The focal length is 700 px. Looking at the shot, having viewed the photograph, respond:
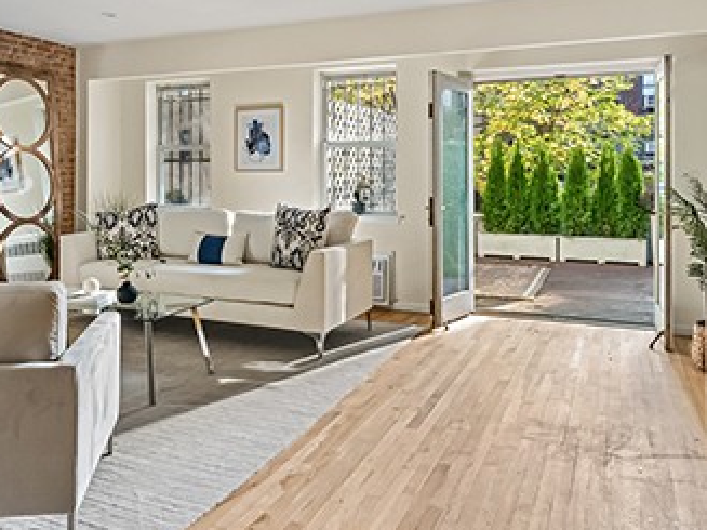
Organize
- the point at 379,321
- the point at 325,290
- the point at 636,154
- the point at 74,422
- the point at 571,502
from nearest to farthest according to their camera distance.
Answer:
the point at 74,422 → the point at 571,502 → the point at 325,290 → the point at 379,321 → the point at 636,154

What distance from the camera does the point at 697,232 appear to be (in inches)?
168

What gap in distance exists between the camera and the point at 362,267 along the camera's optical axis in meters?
5.12

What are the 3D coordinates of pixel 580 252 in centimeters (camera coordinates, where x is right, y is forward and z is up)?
(308, 982, 23)

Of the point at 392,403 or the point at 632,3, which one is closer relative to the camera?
the point at 392,403

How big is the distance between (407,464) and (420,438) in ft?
0.95

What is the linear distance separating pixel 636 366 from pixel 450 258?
5.44 ft

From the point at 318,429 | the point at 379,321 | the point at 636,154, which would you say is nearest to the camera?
the point at 318,429

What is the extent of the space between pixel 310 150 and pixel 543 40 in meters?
2.40

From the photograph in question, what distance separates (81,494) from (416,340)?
313 cm

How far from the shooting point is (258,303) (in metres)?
4.79

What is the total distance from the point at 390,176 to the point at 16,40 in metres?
3.64

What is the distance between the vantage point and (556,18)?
4841 millimetres

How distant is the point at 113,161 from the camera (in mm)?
7111

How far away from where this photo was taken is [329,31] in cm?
552

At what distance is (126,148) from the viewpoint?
7.12 meters

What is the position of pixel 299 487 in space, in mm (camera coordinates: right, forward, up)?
(-215, 2724, -822)

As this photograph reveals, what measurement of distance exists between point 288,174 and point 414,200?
1.24 metres

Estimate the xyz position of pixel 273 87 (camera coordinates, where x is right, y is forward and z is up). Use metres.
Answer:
(-0.78, 6.47, 1.72)

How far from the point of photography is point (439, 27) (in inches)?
204

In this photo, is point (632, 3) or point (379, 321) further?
point (379, 321)

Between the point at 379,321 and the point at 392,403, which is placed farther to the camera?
the point at 379,321

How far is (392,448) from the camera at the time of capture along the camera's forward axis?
10.2 ft
